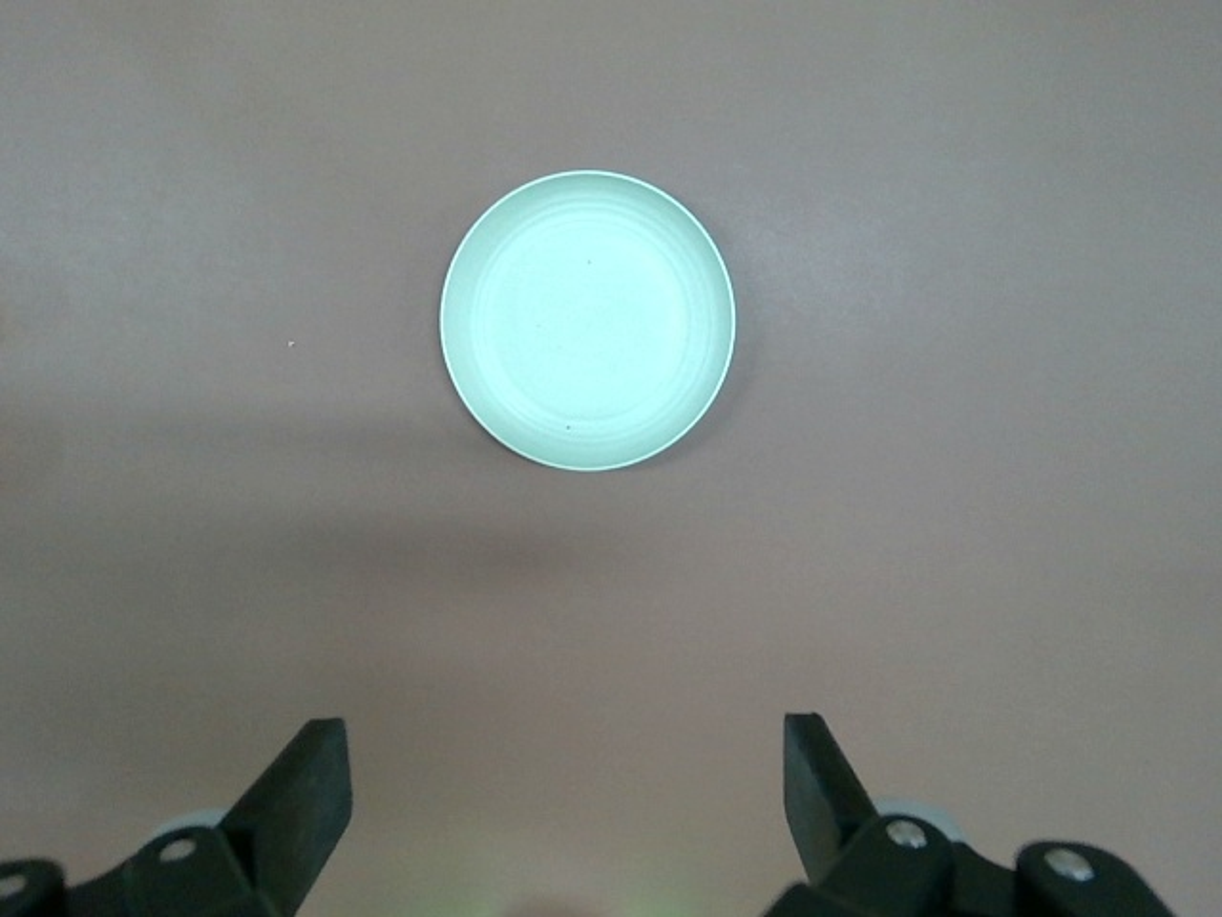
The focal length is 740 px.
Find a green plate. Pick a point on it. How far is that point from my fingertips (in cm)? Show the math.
Where the fingertips would meet: at (566, 730), depth ≈ 16.4 cm
Green plate: at (587, 319), depth ≈ 57.6 cm
Forward = object depth - fingertip depth = 57.6 - 16.4 = 41.2 cm
Right of the fingertips ≈ -1.1 cm
Down from the fingertips ≈ -17.0 cm
Straight-line distance = √(forward² + right² + down²) = √(41.2² + (-1.1)² + (-17.0)²) = 44.6 cm
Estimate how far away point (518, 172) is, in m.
0.56
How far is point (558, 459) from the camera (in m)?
0.58
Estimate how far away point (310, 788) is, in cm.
13.1
